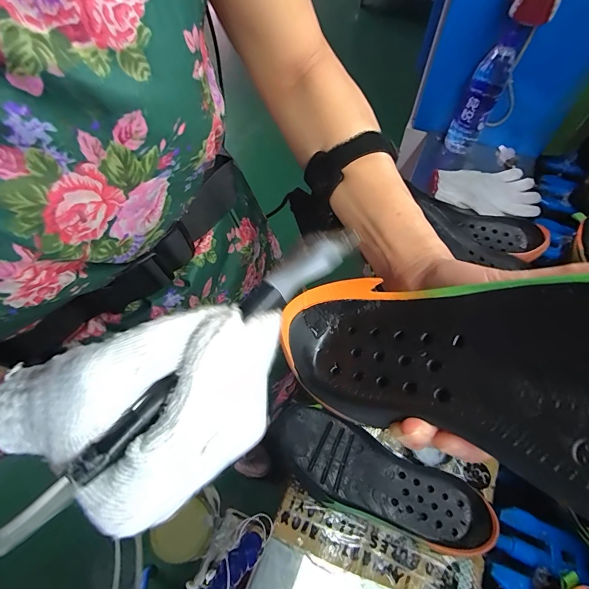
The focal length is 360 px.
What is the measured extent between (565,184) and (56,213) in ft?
3.039

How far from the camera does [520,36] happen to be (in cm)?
62.2

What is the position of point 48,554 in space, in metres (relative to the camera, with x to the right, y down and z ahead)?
(-0.738, 0.780, 1.092)

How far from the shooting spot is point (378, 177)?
272mm

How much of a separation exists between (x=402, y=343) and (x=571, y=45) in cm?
80.1

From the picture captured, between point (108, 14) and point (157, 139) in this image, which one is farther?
point (157, 139)

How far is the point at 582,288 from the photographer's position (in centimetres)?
16.2

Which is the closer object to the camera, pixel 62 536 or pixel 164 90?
pixel 164 90

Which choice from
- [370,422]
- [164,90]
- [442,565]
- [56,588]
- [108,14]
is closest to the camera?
[108,14]

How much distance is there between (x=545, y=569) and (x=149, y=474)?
0.545m

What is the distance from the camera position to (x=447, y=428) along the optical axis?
0.173 m

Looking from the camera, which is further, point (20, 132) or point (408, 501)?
point (408, 501)

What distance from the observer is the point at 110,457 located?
0.146m

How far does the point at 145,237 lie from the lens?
9.06 inches

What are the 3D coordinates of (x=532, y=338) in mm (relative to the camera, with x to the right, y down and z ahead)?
(114, 21, 175)

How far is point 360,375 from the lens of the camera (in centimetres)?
22.6

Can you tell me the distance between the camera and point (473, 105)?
698 mm

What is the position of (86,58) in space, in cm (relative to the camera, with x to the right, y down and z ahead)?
(-8.3, -9.4, 14.5)

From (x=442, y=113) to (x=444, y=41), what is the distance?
13.0 centimetres

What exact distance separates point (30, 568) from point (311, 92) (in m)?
1.429

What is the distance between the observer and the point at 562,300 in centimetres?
16.9

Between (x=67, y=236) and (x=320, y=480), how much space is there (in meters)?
0.403

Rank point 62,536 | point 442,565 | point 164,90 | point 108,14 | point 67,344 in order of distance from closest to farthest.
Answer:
point 108,14 → point 164,90 → point 67,344 → point 442,565 → point 62,536
